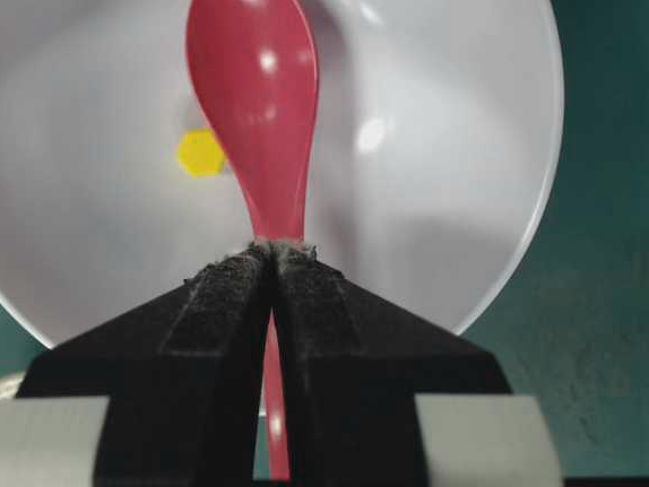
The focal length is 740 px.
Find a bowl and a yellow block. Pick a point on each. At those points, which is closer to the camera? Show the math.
Bowl: at (457, 171), depth ≈ 19.3 cm
Yellow block: at (199, 153), depth ≈ 21.5 cm
Compare the depths: 19.3 < 21.5
Closer to the camera: bowl
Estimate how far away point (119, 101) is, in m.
0.211
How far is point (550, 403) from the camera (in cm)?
25.5
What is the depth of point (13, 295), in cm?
18.3
